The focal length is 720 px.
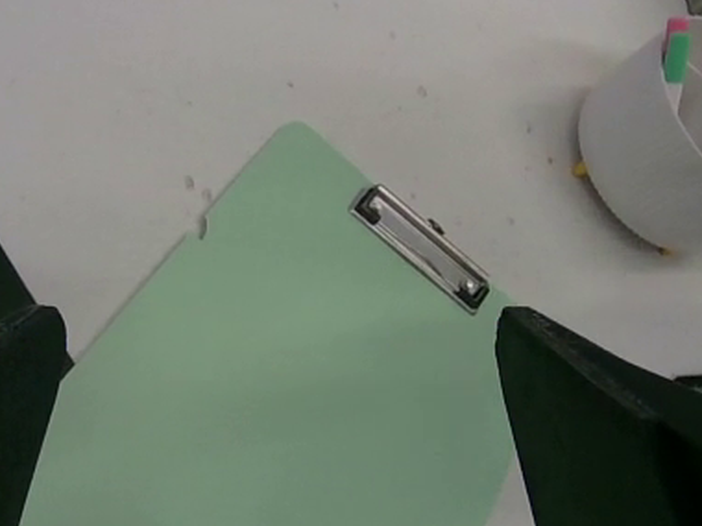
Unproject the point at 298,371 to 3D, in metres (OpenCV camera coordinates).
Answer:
(-0.028, 0.056, 0.372)

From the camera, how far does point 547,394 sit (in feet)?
0.402

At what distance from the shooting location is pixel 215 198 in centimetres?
38.6

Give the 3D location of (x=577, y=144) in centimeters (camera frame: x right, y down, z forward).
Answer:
(16.6, -8.8, 54.1)

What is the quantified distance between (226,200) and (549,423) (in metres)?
0.290

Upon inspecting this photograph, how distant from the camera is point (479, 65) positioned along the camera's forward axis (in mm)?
524

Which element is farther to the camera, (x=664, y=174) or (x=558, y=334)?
(x=664, y=174)

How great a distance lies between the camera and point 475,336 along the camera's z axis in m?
0.432

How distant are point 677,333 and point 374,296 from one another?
240mm

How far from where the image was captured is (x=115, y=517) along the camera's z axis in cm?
30.7

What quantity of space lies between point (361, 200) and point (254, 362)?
0.395ft

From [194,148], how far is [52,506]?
0.638 ft

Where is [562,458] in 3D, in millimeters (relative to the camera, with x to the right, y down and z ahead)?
(33, 31, 116)

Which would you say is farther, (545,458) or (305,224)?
(305,224)

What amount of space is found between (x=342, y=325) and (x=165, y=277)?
0.099 metres

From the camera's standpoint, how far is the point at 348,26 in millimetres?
479

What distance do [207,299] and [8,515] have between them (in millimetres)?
243

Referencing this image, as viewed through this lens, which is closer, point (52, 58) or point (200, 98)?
point (52, 58)

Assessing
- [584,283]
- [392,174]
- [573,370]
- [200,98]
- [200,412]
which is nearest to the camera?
[573,370]

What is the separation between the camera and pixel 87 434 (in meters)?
0.314

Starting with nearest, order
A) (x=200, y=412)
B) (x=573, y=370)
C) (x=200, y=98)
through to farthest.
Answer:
(x=573, y=370), (x=200, y=412), (x=200, y=98)

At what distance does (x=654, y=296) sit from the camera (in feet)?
1.700

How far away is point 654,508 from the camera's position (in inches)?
3.40
